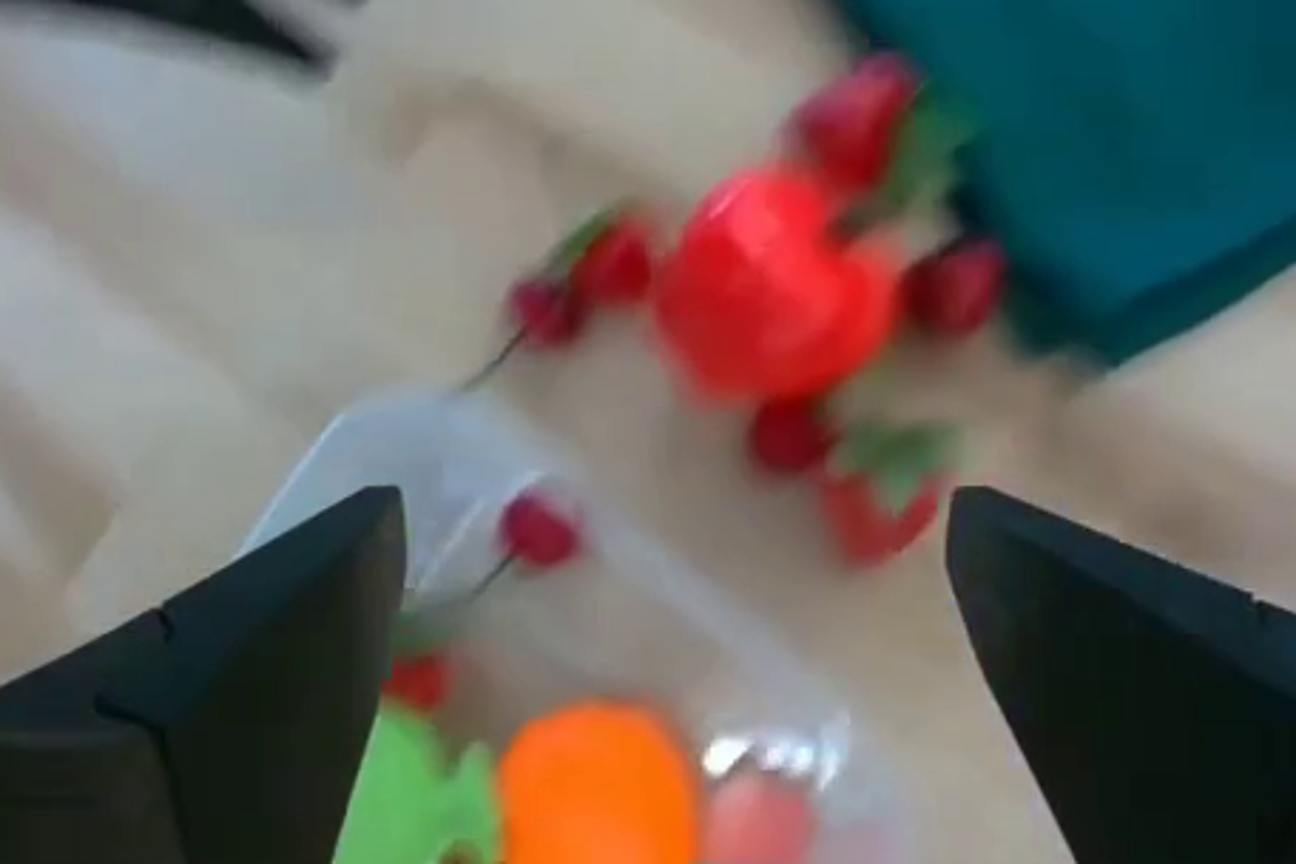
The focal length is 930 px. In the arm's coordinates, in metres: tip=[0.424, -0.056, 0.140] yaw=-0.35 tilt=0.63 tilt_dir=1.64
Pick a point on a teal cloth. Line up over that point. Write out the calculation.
Teal cloth: pixel (1217, 98)
Going straight down, the gripper lands at: (815, 552)
Gap right in the picture ≈ 0.105 m
Gap up in the picture ≈ 0.111 m
Picture right, in the arm's axes = (cos(yaw), sin(yaw)) = (cos(-0.35), sin(-0.35)) = (0.939, -0.343)
Picture up, in the arm's axes = (-sin(yaw), cos(yaw)) = (0.343, 0.939)
Move = gap right * picture right + gap up * picture up = 0.105 * (0.939, -0.343) + 0.111 * (0.343, 0.939) = (0.137, 0.068) m
Goal = tip + move = (0.424, -0.056) + (0.137, 0.068) = (0.561, 0.012) m
Length of the move = sqrt(0.137^2 + 0.068^2) = 0.153 m
Already lined up (within 0.02 m)? 0.153 >= 0.02, so no
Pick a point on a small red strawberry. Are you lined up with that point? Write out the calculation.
Small red strawberry: pixel (950, 288)
Going straight down, the gripper lands at: (815, 552)
Gap right in the picture ≈ 0.037 m
Gap up in the picture ≈ 0.064 m
Picture right, in the arm's axes = (cos(yaw), sin(yaw)) = (cos(-0.35), sin(-0.35)) = (0.939, -0.343)
Picture up, in the arm's axes = (-sin(yaw), cos(yaw)) = (0.343, 0.939)
Move = gap right * picture right + gap up * picture up = 0.037 * (0.939, -0.343) + 0.064 * (0.343, 0.939) = (0.057, 0.047) m
Goal = tip + move = (0.424, -0.056) + (0.057, 0.047) = (0.481, -0.009) m
Length of the move = sqrt(0.057^2 + 0.047^2) = 0.074 m
Lined up (within 0.02 m)? 0.074 >= 0.02, so no
